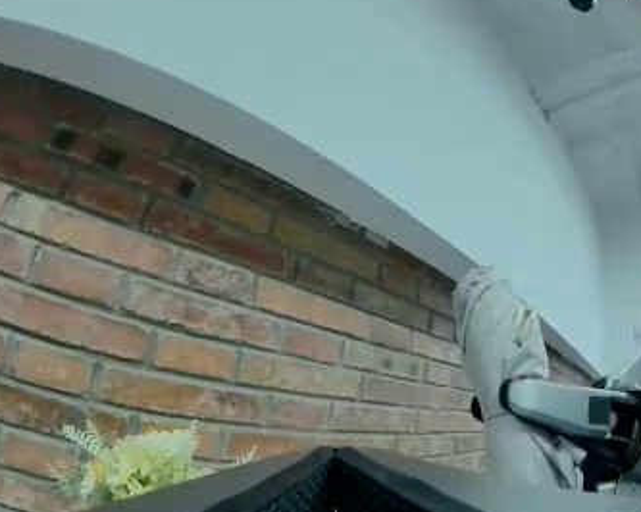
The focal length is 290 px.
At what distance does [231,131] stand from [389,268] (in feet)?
1.306

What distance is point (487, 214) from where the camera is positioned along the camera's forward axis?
0.628 m

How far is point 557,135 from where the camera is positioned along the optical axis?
153.6 centimetres

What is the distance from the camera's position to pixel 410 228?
495mm

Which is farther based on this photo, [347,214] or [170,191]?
[347,214]

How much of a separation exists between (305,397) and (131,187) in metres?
0.410

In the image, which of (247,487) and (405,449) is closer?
(247,487)

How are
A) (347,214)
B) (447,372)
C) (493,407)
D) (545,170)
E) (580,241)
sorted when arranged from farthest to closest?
(580,241)
(545,170)
(447,372)
(347,214)
(493,407)

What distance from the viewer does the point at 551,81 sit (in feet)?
4.240

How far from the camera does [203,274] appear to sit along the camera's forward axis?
1.305 ft

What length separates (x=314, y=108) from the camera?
0.391 m

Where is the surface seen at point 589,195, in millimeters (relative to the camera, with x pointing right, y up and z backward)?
(2449, 663, -2115)

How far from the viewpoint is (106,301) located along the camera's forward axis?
320 mm

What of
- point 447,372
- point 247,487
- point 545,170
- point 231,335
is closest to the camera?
point 247,487

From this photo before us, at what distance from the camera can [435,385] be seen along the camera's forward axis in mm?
613

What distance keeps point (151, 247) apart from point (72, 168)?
0.522ft

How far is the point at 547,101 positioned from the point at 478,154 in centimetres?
135.4

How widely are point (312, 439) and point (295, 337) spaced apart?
177mm

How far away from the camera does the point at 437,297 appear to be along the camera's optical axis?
2.223 ft

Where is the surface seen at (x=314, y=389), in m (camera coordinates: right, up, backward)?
(-0.011, -0.221, -0.446)

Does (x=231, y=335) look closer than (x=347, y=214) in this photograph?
Yes

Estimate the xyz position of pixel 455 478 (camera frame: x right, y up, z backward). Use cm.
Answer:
(4.1, -6.6, -6.6)

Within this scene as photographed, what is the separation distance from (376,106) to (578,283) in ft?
4.685
